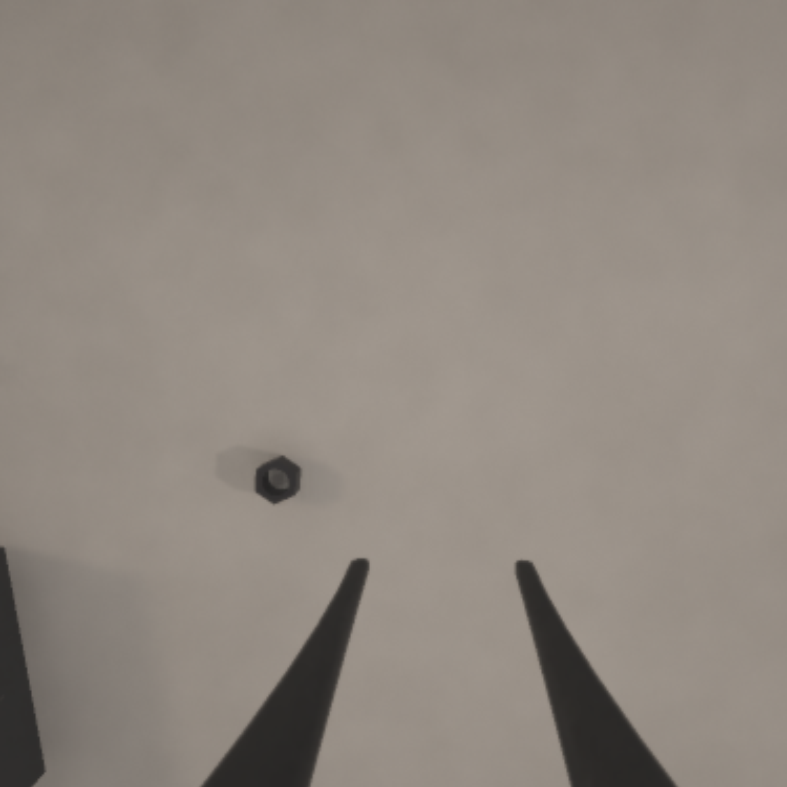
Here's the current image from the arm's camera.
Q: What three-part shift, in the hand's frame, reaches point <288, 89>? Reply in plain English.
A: The move that takes the tool tip to point <288, 89>, in its own frame, is 4.6 cm to the left, 11.9 cm up and 6.7 cm forward.
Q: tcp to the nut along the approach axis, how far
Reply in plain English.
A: Only counting the approach direction, the nut is forward of the fingertip plane by 6.1 cm.
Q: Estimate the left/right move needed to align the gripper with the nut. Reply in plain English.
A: I need to move sideways to line up with the nut, and the move is 5.5 cm to the left.
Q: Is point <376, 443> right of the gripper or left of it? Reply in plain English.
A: The lateral correction needed for point <376, 443> is to the left.
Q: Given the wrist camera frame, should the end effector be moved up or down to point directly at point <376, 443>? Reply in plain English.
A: Judging by the wrist camera, the tool tip reaches alignment with point <376, 443> by moving up.
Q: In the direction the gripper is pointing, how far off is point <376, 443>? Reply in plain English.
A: To be level with point <376, 443>, the gripper must still advance 6.6 cm.
